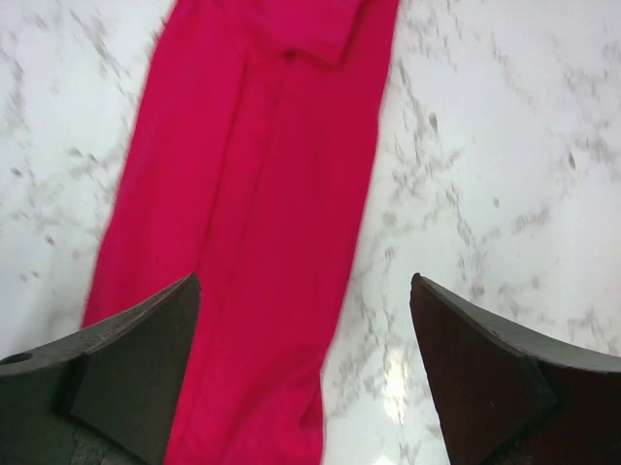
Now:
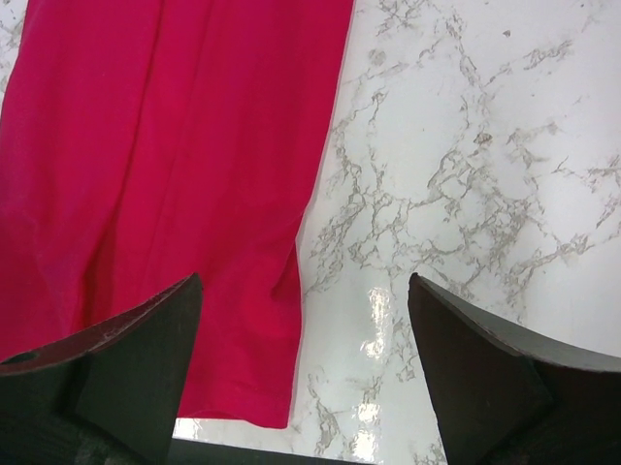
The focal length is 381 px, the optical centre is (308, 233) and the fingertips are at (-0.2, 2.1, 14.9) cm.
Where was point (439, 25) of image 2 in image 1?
[440, 194]
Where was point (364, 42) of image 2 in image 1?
[379, 206]
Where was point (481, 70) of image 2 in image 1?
[475, 232]
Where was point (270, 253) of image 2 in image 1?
[299, 385]
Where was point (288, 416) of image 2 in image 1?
out of view
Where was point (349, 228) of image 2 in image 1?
[365, 362]
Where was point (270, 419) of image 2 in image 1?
out of view
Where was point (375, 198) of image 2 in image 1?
[387, 338]
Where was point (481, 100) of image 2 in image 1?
[475, 257]
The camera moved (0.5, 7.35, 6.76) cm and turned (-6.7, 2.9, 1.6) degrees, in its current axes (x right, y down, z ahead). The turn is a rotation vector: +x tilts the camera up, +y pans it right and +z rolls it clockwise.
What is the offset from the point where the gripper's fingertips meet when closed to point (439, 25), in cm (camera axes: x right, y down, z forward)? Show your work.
Match in image 1: (440, 194)
Lens distortion: small
Without the rotation = (440, 194) rotated by (6.7, -2.9, -1.6) degrees = (419, 146)
Parallax in y = 146 - 25 = 121 px
Pixels from centre = 146 - 233 = -87 px
Depth = (focal length * move down - pixels from centre * move ahead) / parallax = (381 * 7.35 - (-87) * 6.76) / 121 = (2800.35 - (-588.12)) / 121 = 3388.47 / 121 = 28.0 cm
Right of the camera ≈ 9.7 cm
Down from the camera ≈ -15.5 cm
From the fingertips = (right, down, depth) - fingertips = (9.7, -15.5, 28.0) - (-0.2, 2.1, 14.9) = (9.9, -17.6, 13.1) cm
Between the fingers? no
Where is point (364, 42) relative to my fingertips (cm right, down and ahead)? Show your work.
Match in image 1: (379, 206)
Lens distortion: small
Without the rotation = (379, 206) rotated by (6.7, -2.9, -1.6) degrees = (359, 159)
Parallax in y = 159 - 42 = 117 px
Pixels from centre = 159 - 233 = -74 px
Depth = (focal length * move down - pixels from centre * move ahead) / parallax = (381 * 7.35 - (-74) * 6.76) / 117 = (2800.35 - (-500.24)) / 117 = 3300.59 / 117 = 28.2 cm
Right of the camera ≈ 4.2 cm
Down from the camera ≈ -14.3 cm
From the fingertips = (right, down, depth) - fingertips = (4.2, -14.3, 28.2) - (-0.2, 2.1, 14.9) = (4.4, -16.4, 13.3) cm
Between the fingers? no
